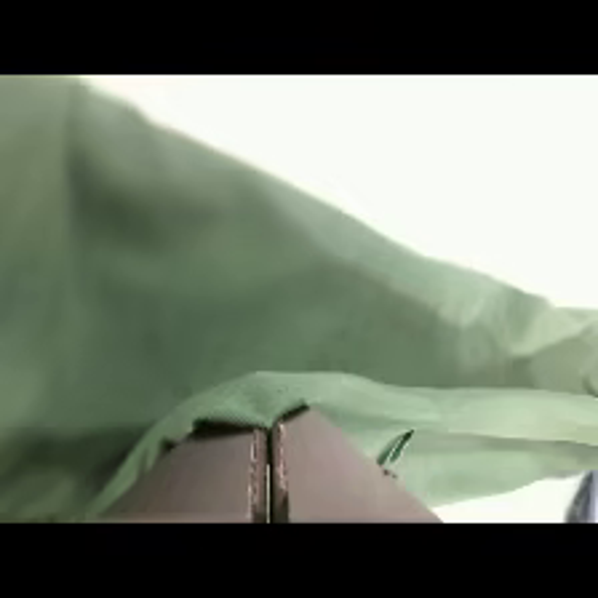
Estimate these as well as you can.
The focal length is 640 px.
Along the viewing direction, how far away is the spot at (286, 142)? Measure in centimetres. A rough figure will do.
Looks like 24cm.
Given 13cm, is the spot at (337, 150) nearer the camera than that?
no
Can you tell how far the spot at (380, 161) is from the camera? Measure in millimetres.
About 283mm.
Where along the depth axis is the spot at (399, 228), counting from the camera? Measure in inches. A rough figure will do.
Somewhere near 12in.
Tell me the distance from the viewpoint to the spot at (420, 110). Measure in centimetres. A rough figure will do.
It's 29cm away.
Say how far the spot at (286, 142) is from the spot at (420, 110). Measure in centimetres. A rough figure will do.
Best guess: 8cm.
